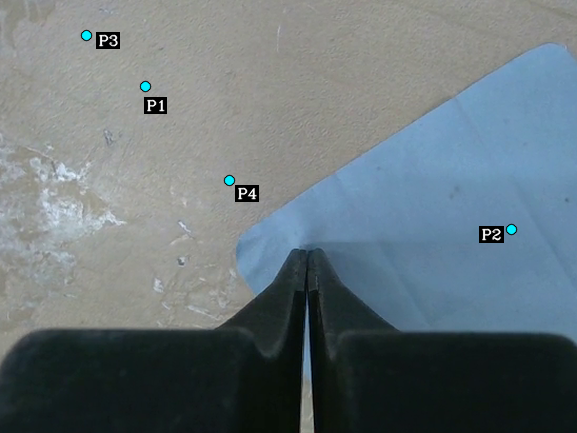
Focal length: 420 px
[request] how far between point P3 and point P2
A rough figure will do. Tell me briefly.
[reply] About 17 cm apart.
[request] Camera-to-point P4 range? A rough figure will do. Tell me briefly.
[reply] It's roughly 15 cm from the lens.
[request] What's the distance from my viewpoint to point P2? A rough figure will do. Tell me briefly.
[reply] 14 cm.
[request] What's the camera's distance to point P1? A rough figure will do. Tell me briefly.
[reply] The depth is 15 cm.
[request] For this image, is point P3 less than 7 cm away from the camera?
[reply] no
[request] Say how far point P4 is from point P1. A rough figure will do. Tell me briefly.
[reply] Estimated: 5 cm.
